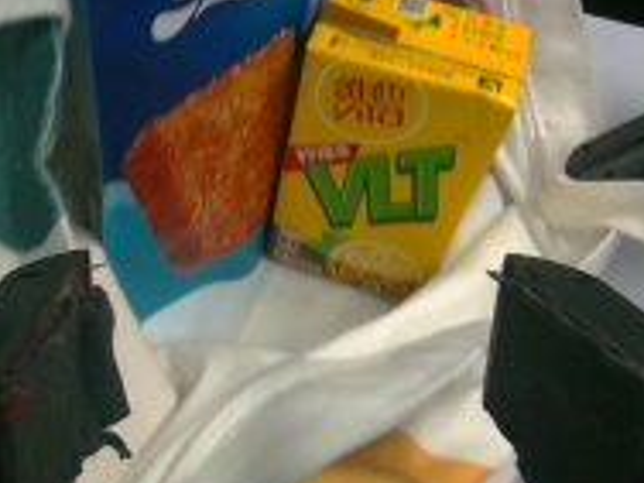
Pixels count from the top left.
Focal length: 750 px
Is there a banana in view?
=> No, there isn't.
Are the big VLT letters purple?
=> No, they're green.
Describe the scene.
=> A yellow VLT drink carton leans beside a blue package with a picture of a reddish-brown, crispy-looking snack. Both rest on rumpled white fabric, with an orange patch near the bottom. Dark gripper fingers come in from the left and right sides.
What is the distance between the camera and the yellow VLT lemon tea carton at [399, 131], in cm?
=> ~23.7 centimeters
